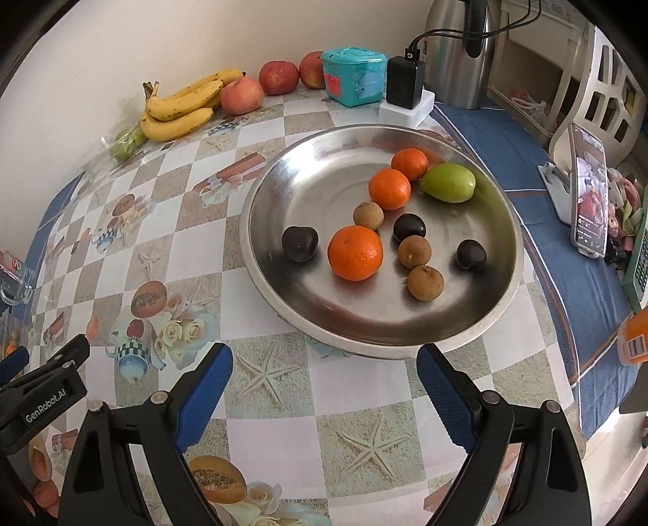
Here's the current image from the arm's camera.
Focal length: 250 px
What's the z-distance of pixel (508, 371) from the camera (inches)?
It's about 6 in away.

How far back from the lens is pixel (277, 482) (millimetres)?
Pixel (277, 482) sits about 126 mm away.

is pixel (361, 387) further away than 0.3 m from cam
no

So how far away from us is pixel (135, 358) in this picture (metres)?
Depth: 0.17 m.

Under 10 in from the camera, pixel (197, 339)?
yes

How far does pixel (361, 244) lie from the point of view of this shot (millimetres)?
The camera is 161 mm from pixel (361, 244).

